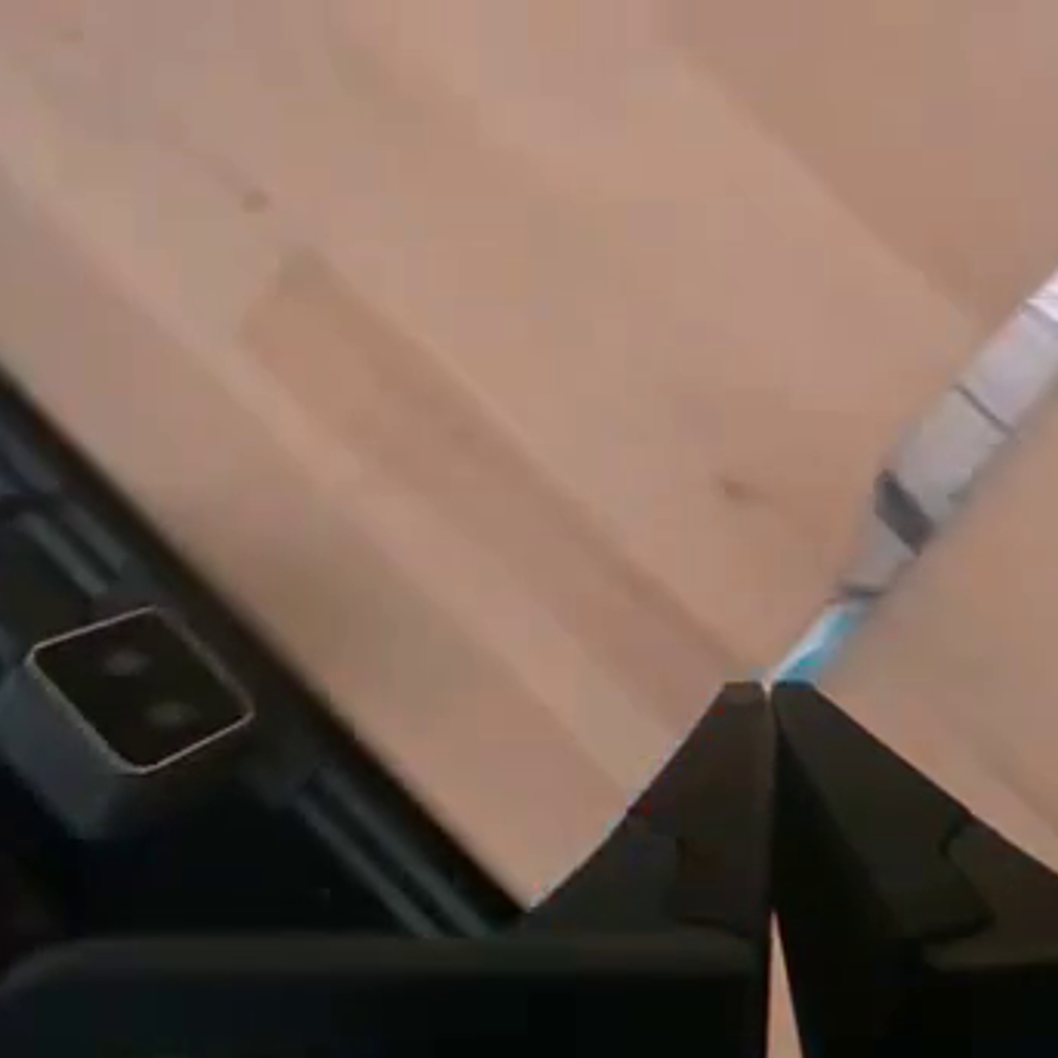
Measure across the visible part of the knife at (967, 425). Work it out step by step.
Actual size ≈ 1.7 cm
Edges: (939, 404), (1000, 451)
Apparent size = √((1000 - 939)² + (451 - 404)²) = 77 px
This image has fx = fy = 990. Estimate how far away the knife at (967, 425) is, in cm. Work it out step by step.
Depth = focal length · actual size / apparent size = 990 · 1.7 / 77 = 21.9 cm
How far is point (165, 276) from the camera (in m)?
0.261
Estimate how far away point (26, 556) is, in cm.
27.6
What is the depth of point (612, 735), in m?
0.254
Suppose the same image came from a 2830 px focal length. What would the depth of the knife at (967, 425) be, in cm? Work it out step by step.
Depth = focal length · actual size / apparent size = 2830 · 1.7 / 77 = 62.5 cm
